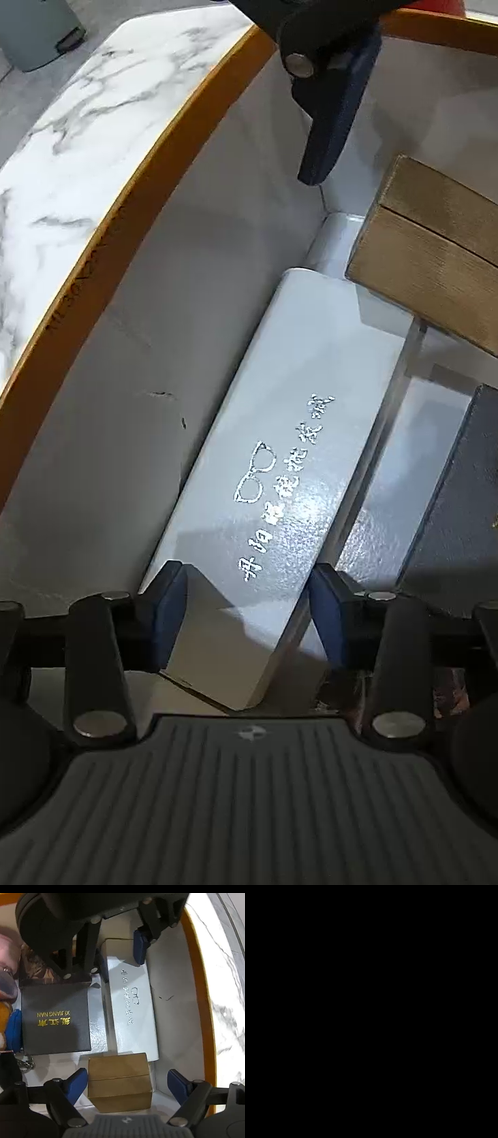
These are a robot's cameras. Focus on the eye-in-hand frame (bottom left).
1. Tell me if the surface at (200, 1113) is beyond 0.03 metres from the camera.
Yes
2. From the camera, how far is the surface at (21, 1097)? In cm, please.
It's 6.5 centimetres away.
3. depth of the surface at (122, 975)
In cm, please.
22.1 centimetres.
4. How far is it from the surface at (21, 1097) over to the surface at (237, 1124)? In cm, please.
My estimate is 9.3 centimetres.
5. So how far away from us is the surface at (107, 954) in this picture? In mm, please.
I'd say 218 millimetres.
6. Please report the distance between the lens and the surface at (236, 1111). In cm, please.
The depth is 5.2 centimetres.
